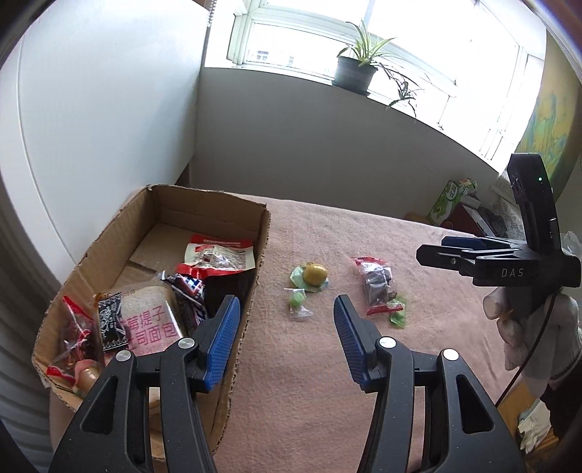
The small green candy near (297, 299) sits deeper in the scene than point (110, 299), by 0.090 m.
The yellow ball snack near (314, 273) sits deeper in the scene than the bread pack near (149, 320), by 0.118 m.
The green carton near (451, 196) sits deeper in the scene than the green wrapper near (398, 318), by 0.586 m.
